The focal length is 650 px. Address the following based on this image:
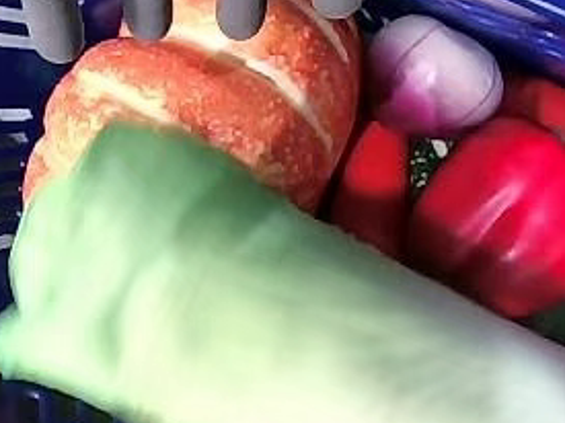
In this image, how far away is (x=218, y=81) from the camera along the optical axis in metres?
0.255

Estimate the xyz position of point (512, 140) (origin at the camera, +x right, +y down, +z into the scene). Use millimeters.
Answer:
(101, -33, 314)

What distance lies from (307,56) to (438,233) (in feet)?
0.355

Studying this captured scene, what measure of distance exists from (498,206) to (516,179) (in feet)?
0.046

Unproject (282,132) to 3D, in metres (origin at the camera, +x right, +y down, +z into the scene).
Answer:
(-0.001, -0.033, 0.268)

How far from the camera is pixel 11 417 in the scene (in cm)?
30.8

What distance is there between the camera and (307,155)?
0.913 ft

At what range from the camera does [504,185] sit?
0.310 metres

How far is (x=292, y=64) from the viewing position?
0.882 ft

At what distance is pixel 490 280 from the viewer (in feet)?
1.024

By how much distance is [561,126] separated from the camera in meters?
0.315

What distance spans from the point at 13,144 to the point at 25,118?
0.016 metres

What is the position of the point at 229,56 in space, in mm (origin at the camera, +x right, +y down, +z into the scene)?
(-22, -62, 258)

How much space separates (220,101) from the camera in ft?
0.835

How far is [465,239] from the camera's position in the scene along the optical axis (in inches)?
12.41
